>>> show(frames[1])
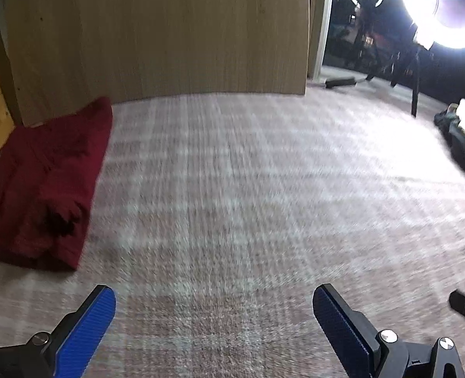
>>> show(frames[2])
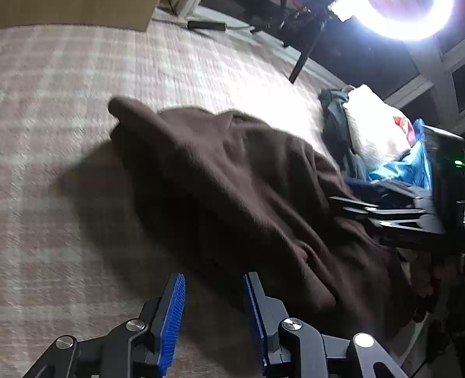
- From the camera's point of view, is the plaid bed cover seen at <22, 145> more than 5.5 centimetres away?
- Yes
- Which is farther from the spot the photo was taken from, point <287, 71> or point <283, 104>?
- Point <287, 71>
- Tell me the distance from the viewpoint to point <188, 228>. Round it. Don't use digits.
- Eighteen centimetres
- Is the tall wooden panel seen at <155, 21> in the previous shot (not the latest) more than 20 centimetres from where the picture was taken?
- Yes
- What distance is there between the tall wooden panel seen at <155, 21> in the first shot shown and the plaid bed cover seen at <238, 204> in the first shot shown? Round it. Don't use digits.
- Thirty centimetres
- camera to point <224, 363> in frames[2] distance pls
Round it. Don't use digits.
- Fourteen centimetres
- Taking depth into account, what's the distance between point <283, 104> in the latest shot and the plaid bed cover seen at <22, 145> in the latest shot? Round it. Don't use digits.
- Thirty-four centimetres
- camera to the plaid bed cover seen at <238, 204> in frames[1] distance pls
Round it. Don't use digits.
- Twenty centimetres
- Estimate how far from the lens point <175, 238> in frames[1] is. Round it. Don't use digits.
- Seventeen centimetres
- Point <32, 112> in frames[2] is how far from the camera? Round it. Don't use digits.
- Fifteen centimetres
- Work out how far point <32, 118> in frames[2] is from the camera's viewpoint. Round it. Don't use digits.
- Fourteen centimetres
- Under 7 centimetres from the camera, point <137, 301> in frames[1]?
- No
